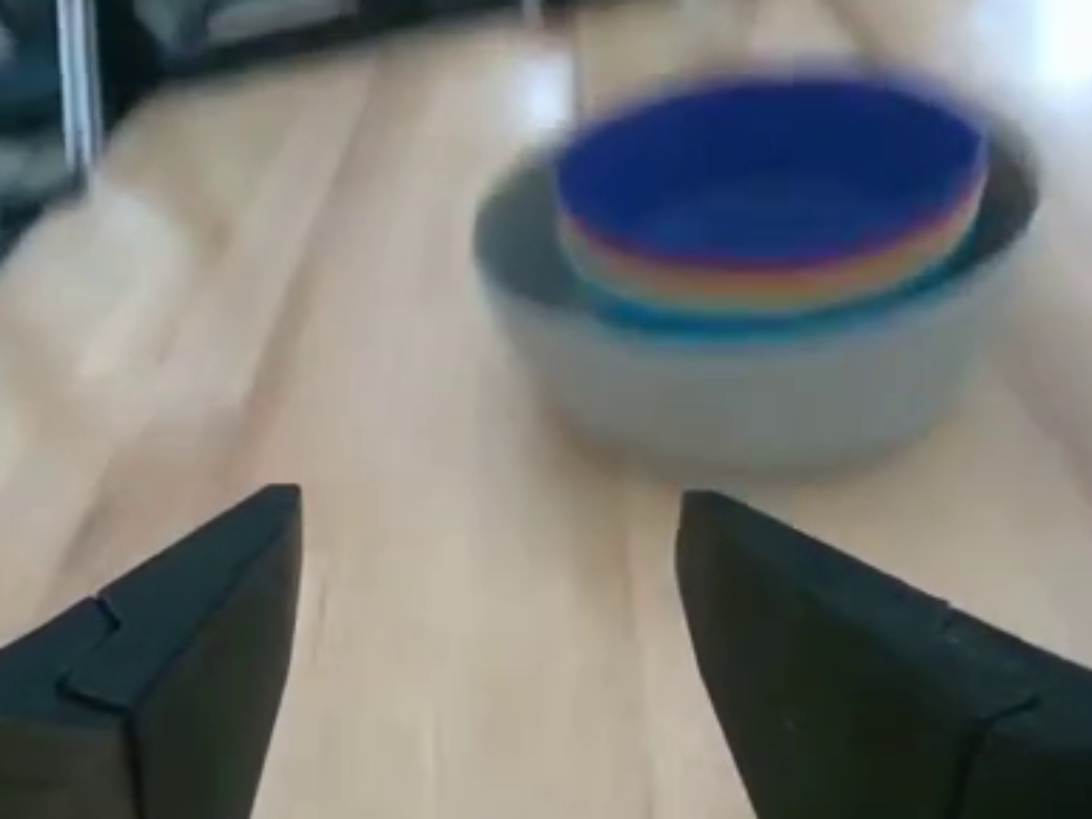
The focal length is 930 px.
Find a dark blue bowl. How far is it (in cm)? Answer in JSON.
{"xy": [774, 172], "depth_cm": 31.0}
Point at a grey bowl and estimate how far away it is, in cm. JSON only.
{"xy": [791, 402], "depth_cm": 23.9}
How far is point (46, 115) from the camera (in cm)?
72.4
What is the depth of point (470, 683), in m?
0.227
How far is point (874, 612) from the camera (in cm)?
7.3
